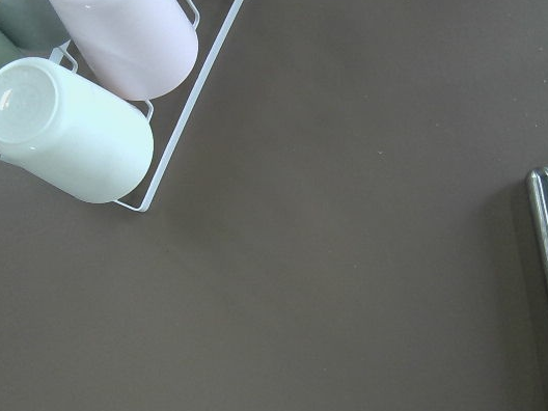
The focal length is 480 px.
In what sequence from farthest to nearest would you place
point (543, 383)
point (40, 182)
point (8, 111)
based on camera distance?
point (40, 182), point (543, 383), point (8, 111)

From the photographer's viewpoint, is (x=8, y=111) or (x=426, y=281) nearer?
(x=8, y=111)

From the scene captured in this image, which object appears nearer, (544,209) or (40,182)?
(544,209)

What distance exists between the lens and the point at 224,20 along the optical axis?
1.383 feet

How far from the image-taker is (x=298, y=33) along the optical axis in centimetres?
41.5

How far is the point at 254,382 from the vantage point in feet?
1.270

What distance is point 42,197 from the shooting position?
16.53 inches

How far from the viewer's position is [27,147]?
25.3cm

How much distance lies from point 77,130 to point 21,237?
0.203 meters

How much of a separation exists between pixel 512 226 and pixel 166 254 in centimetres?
28.2

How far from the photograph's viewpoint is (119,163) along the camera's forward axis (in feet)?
0.982

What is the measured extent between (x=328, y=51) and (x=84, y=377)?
341 mm

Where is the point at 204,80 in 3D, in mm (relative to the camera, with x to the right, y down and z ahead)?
(-59, -107, 418)

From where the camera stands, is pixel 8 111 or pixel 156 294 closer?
pixel 8 111

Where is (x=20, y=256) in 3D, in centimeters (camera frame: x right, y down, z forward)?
(-21.8, 4.4, 41.6)

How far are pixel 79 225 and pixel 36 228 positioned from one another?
38mm

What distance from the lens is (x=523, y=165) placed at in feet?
1.273

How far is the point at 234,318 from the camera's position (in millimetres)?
394

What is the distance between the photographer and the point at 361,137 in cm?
40.1

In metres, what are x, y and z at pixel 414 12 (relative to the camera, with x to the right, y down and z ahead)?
(0.118, -0.161, 0.408)

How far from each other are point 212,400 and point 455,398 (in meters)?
0.193

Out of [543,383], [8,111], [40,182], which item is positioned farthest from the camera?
[40,182]

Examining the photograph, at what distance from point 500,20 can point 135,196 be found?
33.8 centimetres
